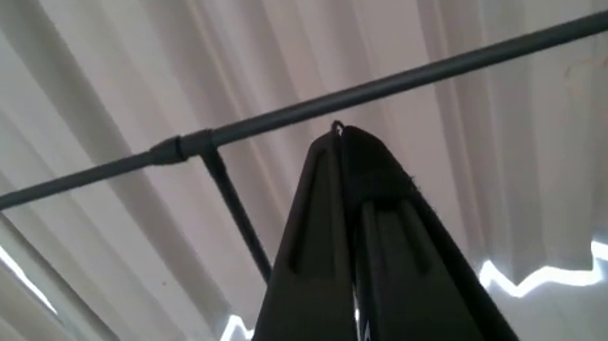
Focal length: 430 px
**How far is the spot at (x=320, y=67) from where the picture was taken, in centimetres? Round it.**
102 cm

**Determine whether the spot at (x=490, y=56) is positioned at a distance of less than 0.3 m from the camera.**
No

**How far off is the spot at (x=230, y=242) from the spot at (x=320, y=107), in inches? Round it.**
37 in

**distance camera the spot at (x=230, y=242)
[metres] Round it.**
1.36 m

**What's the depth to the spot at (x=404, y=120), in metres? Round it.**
1.10 m

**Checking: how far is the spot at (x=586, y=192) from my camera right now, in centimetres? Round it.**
124 cm

